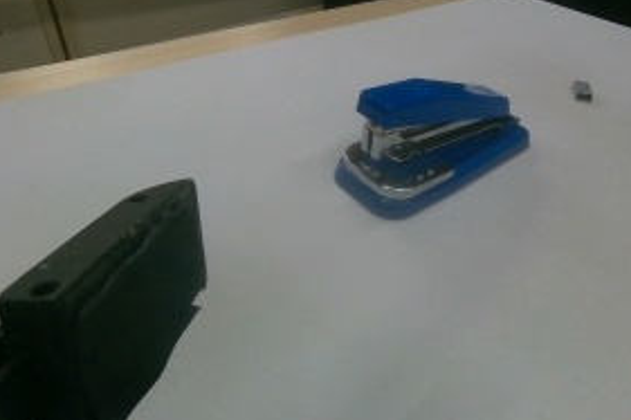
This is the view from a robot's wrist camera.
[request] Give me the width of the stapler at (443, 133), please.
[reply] About 72 mm, judging by the image.
